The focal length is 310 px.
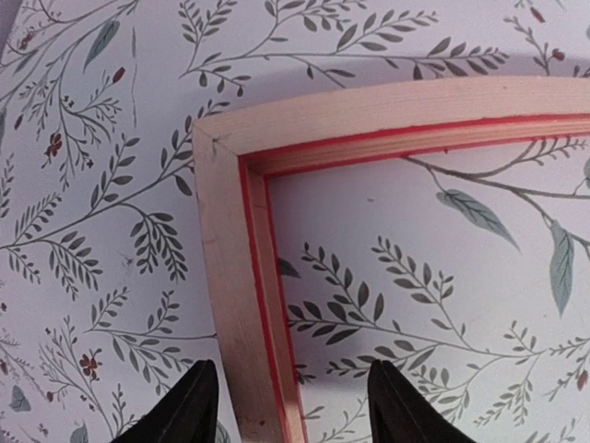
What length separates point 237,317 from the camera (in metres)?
0.09

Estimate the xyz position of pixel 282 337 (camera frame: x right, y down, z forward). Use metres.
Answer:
(-0.003, 0.042, 0.104)

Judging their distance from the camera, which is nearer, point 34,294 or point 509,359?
point 509,359

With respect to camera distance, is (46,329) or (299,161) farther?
(46,329)

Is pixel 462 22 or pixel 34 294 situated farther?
pixel 34 294

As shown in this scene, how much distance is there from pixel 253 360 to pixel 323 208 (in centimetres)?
5.6

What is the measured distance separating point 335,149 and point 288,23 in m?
0.06

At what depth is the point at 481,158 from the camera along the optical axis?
0.339ft

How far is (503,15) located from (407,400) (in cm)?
16.2

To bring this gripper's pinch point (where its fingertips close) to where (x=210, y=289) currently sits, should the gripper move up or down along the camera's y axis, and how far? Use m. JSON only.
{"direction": "up", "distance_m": 0.030}

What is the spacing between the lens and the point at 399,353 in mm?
104

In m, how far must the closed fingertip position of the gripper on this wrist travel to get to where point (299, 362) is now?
0.01

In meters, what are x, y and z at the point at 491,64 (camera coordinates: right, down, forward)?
(0.084, -0.064, 0.104)

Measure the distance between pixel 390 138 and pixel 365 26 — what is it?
5.7 cm

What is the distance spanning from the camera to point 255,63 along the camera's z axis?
11.6 cm

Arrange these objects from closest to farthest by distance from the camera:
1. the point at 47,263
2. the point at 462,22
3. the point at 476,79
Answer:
the point at 476,79 < the point at 462,22 < the point at 47,263

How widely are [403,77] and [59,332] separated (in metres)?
0.20

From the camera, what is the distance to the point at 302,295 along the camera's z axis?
109 millimetres

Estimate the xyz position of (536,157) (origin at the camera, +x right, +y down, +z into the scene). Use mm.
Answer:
(100, -24, 100)

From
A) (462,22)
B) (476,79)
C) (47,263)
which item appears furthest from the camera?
(47,263)

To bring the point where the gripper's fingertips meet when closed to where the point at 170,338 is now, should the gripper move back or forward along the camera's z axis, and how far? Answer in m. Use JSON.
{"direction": "forward", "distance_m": 0.022}

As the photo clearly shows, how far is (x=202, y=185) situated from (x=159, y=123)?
1.91 inches

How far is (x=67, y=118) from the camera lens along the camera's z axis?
128 mm

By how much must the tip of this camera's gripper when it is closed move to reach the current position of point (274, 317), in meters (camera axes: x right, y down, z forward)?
(-0.007, -0.017, 0.010)

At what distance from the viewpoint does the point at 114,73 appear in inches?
4.95

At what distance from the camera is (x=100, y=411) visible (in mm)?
119

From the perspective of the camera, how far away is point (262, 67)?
11.6cm
